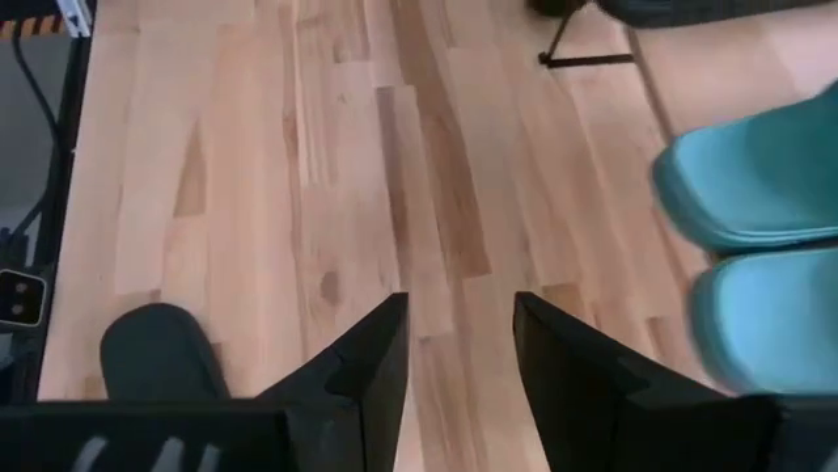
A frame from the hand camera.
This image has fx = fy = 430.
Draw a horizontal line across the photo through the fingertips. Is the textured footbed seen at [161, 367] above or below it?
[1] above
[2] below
2
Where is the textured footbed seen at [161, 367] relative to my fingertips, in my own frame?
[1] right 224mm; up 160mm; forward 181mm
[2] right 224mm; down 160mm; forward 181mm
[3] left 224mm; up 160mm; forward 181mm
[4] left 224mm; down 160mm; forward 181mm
4
